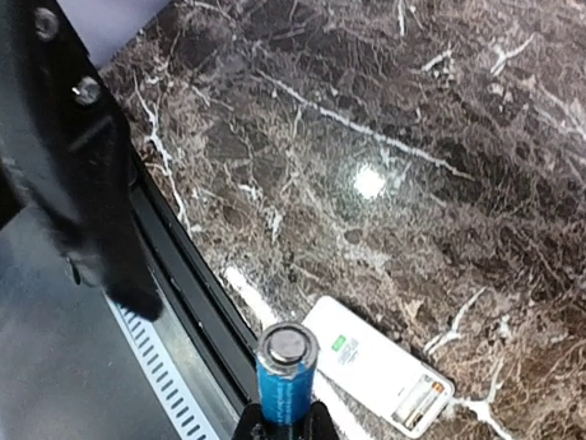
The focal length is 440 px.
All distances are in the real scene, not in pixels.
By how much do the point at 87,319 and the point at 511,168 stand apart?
0.484 meters

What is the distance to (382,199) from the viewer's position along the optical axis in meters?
0.393

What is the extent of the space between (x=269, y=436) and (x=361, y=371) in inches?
10.32

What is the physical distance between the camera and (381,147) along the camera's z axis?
40.9cm

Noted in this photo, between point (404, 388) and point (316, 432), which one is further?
point (404, 388)

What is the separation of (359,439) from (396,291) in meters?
0.130

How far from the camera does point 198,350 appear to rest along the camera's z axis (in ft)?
1.348

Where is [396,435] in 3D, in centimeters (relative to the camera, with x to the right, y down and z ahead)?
(8.5, 17.7, 32.3)

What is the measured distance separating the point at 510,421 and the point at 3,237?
0.717 m

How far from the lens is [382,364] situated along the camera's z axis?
1.086 feet

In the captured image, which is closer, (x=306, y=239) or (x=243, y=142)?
(x=306, y=239)

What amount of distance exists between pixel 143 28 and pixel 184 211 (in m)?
0.352

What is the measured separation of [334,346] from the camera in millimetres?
350

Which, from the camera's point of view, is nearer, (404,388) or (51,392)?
(404,388)

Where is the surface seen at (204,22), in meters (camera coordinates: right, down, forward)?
(-0.126, -0.280, 0.569)

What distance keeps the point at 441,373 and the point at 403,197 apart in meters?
0.158

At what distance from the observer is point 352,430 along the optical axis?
33.8 cm

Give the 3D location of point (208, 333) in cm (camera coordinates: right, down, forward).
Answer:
(-8.3, 11.2, 41.4)

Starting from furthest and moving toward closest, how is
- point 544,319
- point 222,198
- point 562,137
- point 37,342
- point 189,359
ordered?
point 37,342 > point 222,198 > point 189,359 > point 562,137 > point 544,319

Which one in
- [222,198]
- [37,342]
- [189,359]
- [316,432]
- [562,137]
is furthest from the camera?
[37,342]

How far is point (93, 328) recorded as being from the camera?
1.529 feet

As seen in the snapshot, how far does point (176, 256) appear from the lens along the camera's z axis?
1.493 ft

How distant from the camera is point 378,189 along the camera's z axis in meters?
0.397
